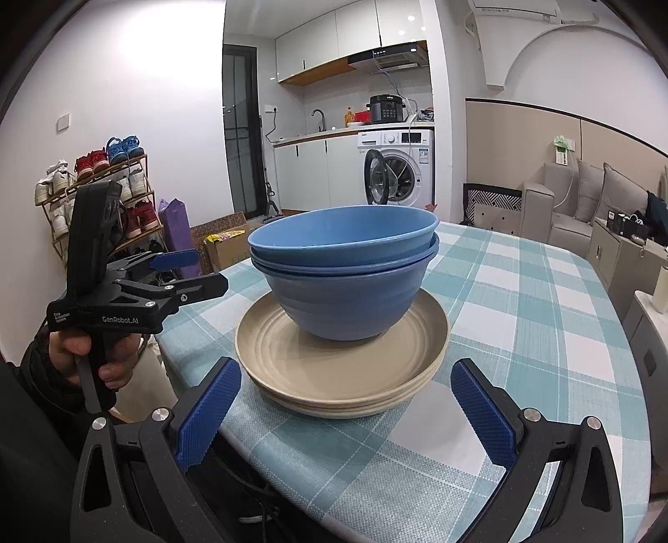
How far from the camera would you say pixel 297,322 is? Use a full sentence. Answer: Pixel 297,322 appears at a camera distance of 8.4 inches.
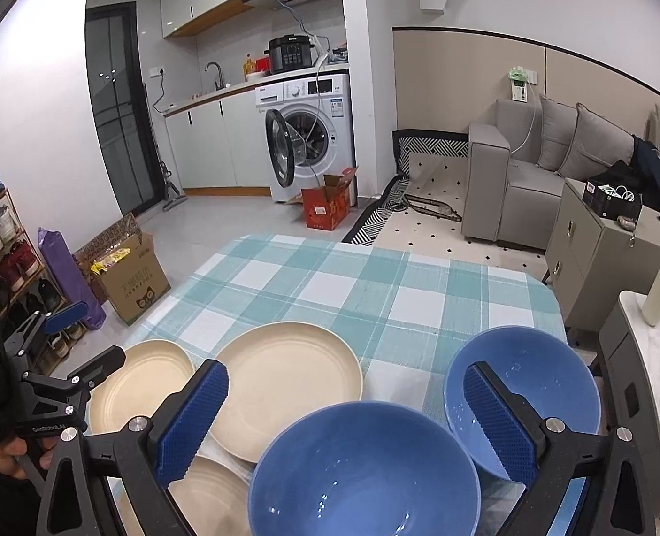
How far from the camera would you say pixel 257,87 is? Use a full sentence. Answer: Pixel 257,87 appears at a camera distance of 60.2 inches.
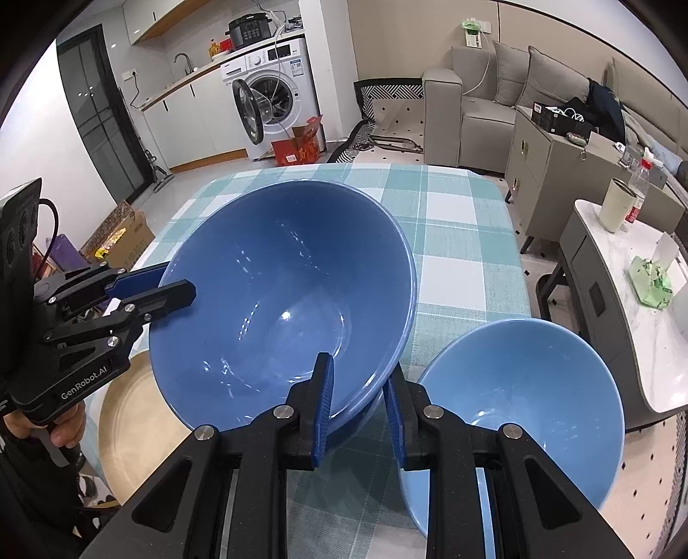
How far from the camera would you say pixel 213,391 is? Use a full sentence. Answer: Pixel 213,391 appears at a camera distance of 5.8 inches.
